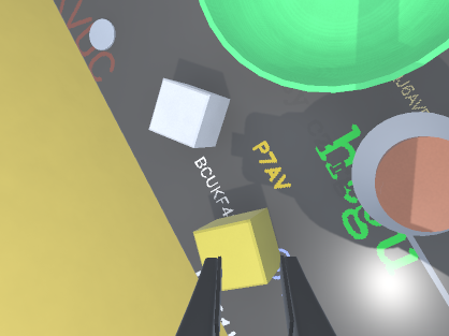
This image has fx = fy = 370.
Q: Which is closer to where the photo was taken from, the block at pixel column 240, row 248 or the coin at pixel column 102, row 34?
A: block
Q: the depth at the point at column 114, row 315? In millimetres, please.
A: 602
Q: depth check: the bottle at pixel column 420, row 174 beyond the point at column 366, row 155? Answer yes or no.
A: no
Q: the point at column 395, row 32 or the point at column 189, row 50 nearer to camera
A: point at column 395, row 32
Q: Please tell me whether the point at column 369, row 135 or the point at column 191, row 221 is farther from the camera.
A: point at column 191, row 221
